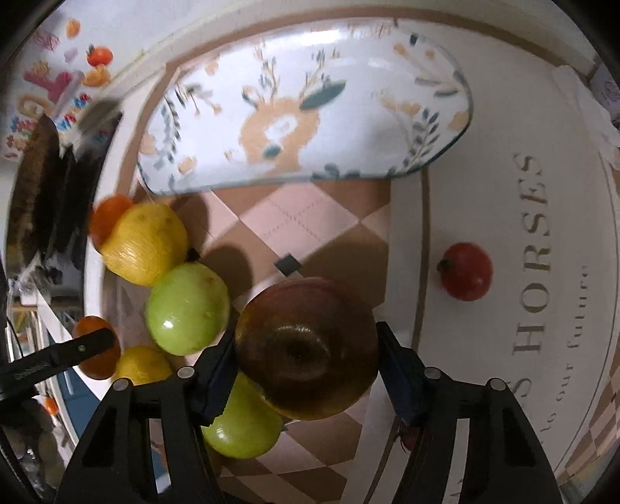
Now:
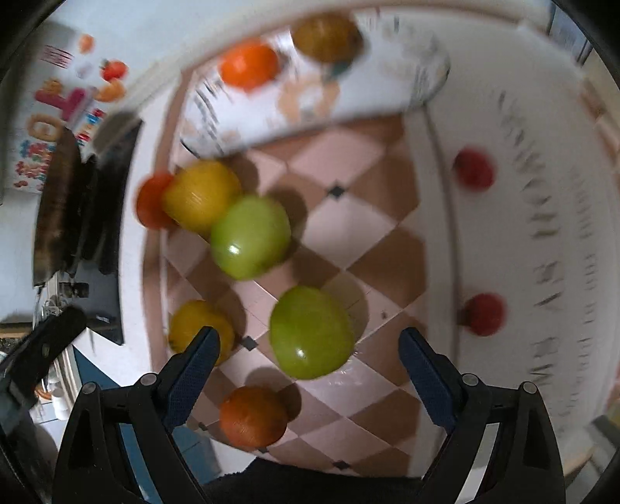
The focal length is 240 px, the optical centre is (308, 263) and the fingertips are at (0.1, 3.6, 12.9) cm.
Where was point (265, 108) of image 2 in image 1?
[229, 137]
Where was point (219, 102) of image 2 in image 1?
[187, 115]
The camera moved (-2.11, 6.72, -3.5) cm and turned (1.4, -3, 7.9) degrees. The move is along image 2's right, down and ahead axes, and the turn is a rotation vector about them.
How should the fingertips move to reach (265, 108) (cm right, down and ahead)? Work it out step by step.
In image 1: (229, 137)
Lens distortion: too large to triangulate
Estimated depth ≈ 20.1 cm
Right of the camera ≈ -4.3 cm
Down from the camera ≈ -15.5 cm
From the fingertips = (right, down, depth) − fingertips = (-4.3, -15.5, 20.1) − (0.1, 3.6, 12.9) = (-4.4, -19.1, 7.2) cm
Between the fingers? no
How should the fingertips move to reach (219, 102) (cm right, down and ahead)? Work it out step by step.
In image 1: (187, 115)
Lens distortion: too large to triangulate
Estimated depth ≈ 22.2 cm
Right of the camera ≈ -10.5 cm
Down from the camera ≈ -19.1 cm
From the fingertips = (right, down, depth) − fingertips = (-10.5, -19.1, 22.2) − (0.1, 3.6, 12.9) = (-10.6, -22.7, 9.3) cm
Between the fingers? no
